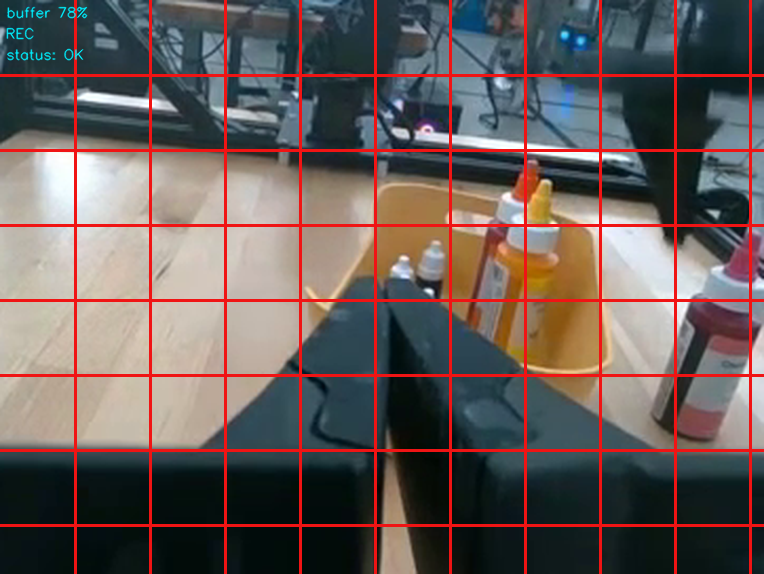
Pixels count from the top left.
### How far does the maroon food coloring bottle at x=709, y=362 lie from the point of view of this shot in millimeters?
363 millimetres

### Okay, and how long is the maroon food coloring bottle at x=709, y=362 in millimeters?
119 millimetres

